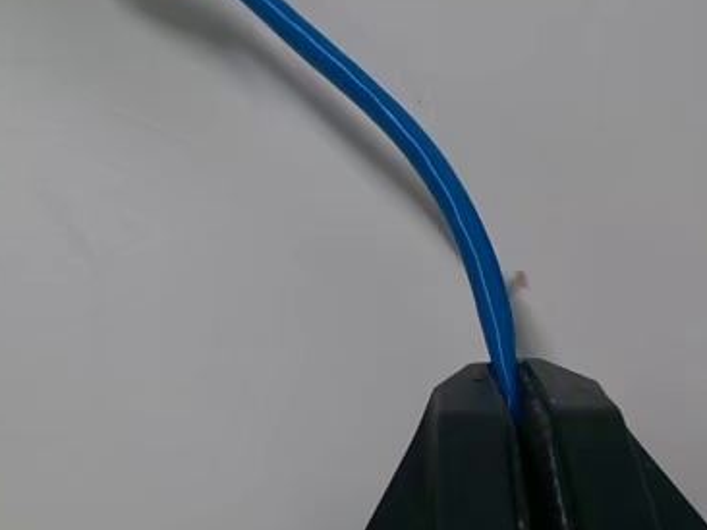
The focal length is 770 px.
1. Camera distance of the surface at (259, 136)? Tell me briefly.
The surface at (259, 136) appears at a camera distance of 0.143 m.
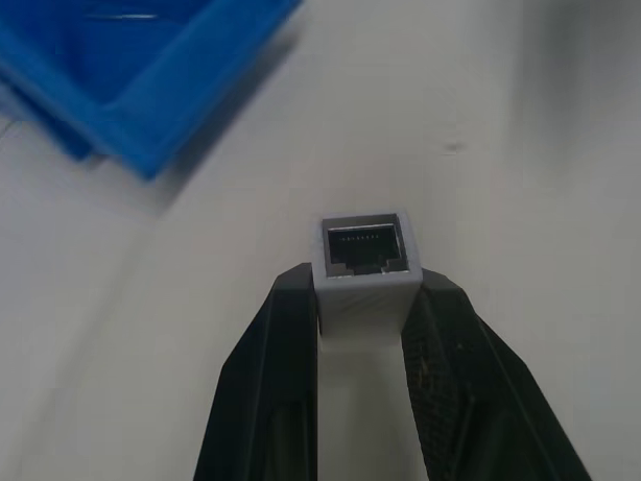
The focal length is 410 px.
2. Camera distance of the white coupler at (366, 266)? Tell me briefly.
The white coupler at (366, 266) appears at a camera distance of 0.082 m.
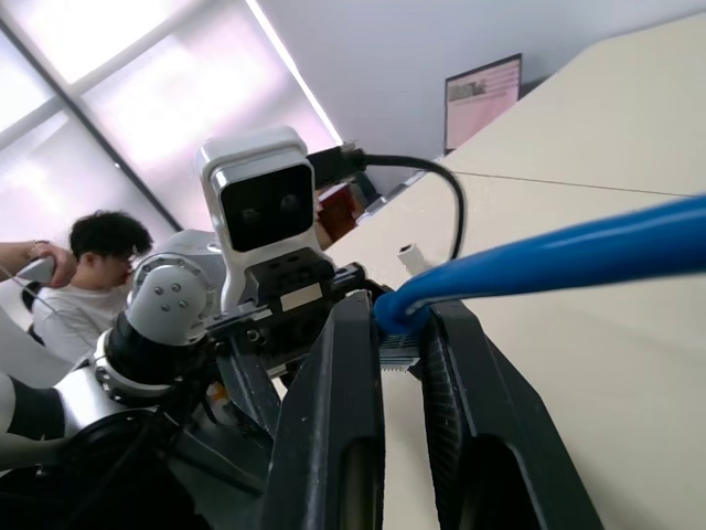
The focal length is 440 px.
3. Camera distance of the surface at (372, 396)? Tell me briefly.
The surface at (372, 396) appears at a camera distance of 0.063 m.
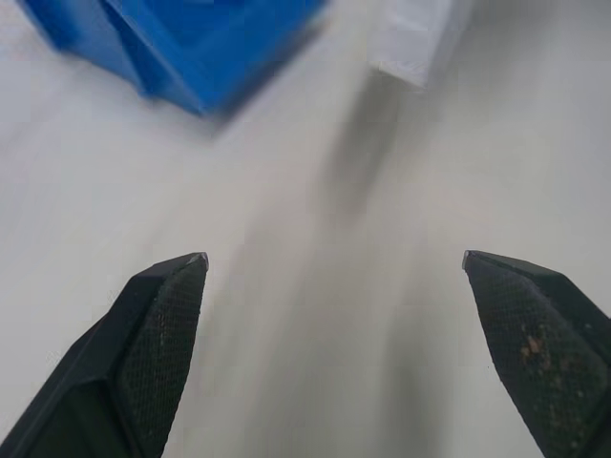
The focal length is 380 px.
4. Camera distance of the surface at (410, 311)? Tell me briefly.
The surface at (410, 311) appears at a camera distance of 0.145 m.
